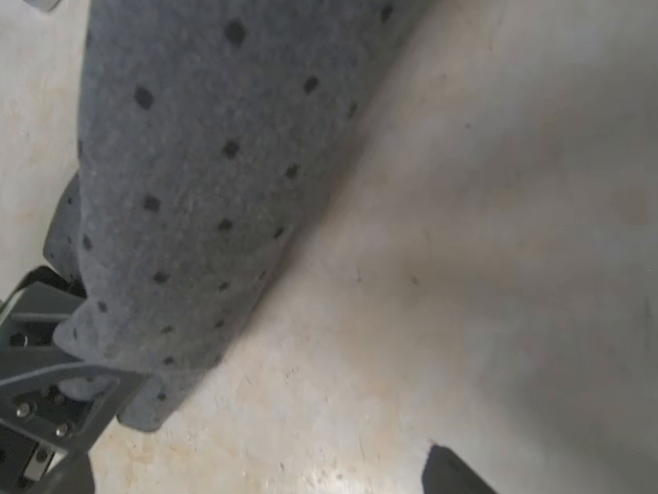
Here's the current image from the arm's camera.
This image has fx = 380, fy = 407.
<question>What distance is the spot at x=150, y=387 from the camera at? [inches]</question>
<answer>Around 6.6 inches</answer>
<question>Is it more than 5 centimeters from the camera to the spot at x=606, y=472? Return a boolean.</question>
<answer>True</answer>
